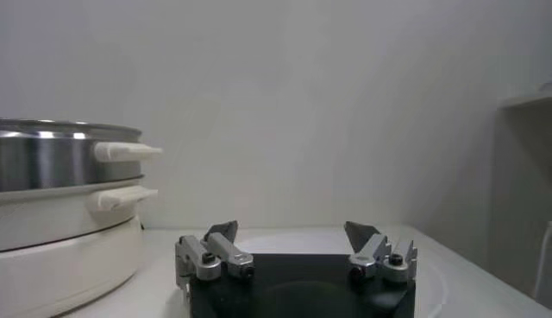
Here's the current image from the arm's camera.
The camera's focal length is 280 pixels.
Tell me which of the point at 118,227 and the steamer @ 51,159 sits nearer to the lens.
The closer one is the steamer @ 51,159.
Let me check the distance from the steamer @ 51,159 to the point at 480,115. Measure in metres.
0.883 m or so.
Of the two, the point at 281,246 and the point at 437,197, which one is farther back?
It's the point at 437,197.
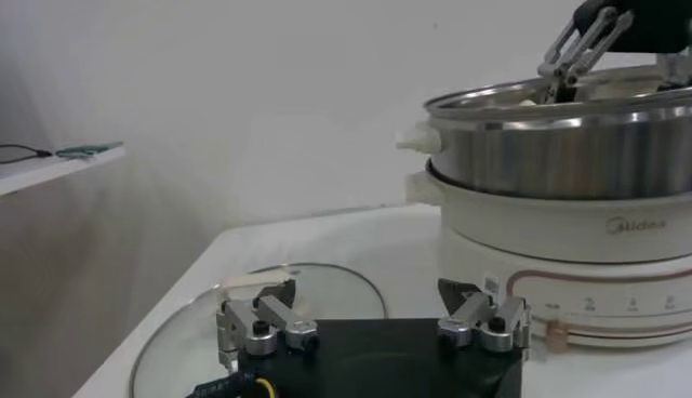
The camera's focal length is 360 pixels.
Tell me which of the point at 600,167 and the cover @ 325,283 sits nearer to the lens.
The closer one is the point at 600,167.
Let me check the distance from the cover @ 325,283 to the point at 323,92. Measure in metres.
0.365 m or so.
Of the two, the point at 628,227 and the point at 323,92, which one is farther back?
It's the point at 323,92.
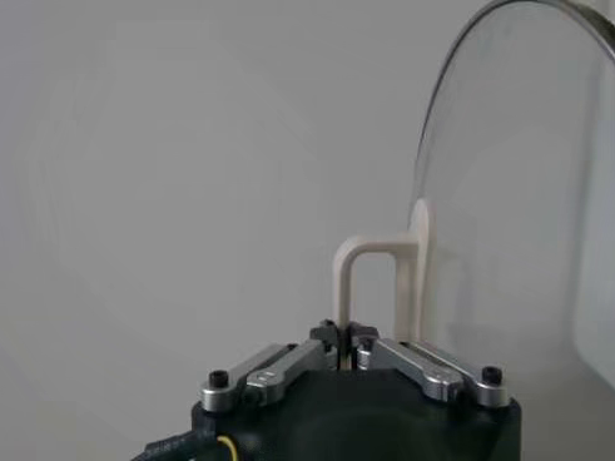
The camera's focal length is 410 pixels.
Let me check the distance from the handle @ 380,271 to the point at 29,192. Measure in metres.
0.485 m or so.
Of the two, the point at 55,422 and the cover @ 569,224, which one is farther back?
It's the point at 55,422.
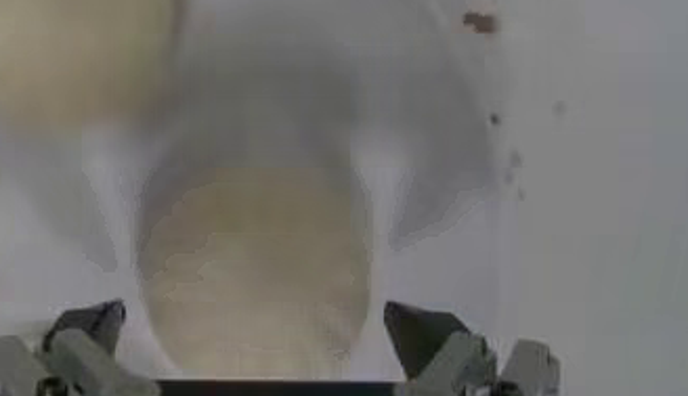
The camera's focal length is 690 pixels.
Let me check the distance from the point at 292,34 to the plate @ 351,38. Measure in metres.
0.022 m or so.
